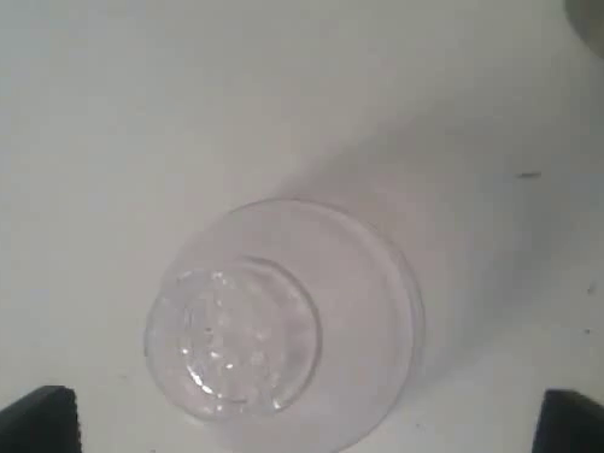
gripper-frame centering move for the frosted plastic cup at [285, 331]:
Left: 0.006 meters, then down: 0.028 meters.
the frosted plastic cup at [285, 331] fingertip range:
0.097 meters.
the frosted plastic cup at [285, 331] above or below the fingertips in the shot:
Above.
